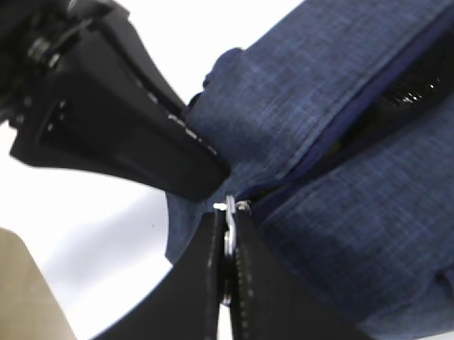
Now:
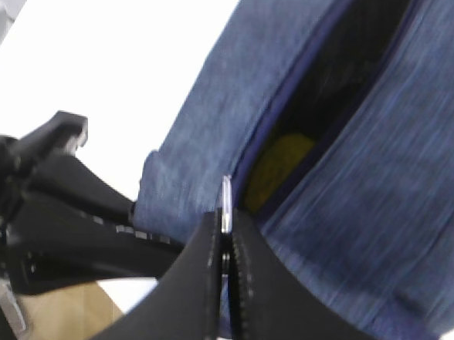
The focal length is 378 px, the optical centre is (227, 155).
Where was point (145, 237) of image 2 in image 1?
[195, 137]
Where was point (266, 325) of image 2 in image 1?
on the gripper
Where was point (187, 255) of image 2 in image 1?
on the gripper
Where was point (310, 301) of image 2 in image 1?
on the gripper
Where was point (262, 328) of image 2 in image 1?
on the gripper
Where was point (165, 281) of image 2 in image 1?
on the gripper
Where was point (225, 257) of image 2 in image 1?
on the gripper
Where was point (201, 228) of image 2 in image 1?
on the gripper
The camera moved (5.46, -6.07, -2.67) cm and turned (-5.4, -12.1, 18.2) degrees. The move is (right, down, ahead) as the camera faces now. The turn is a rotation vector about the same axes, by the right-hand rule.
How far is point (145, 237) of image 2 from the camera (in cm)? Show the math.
In image 1: (195, 137)
Lens distortion: small
Without the rotation = (195, 137) rotated by (5.4, 12.1, -18.2) degrees = (264, 100)
Parallax in y = 100 - 237 = -137 px
Pixels from centre = 100 - 155 = -55 px
Depth = (focal length × move down - pixels from centre × move ahead) / parallax = (378 × (-6.07) - (-55) × (-2.67)) / (-137) = (-2294.46 - 146.85) / (-137) = -2441.31 / (-137) = 17.8 cm
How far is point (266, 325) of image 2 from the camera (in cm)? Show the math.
In image 1: it moves with the camera, so can't triangulate
Depth by eye ≈ 6.3 cm
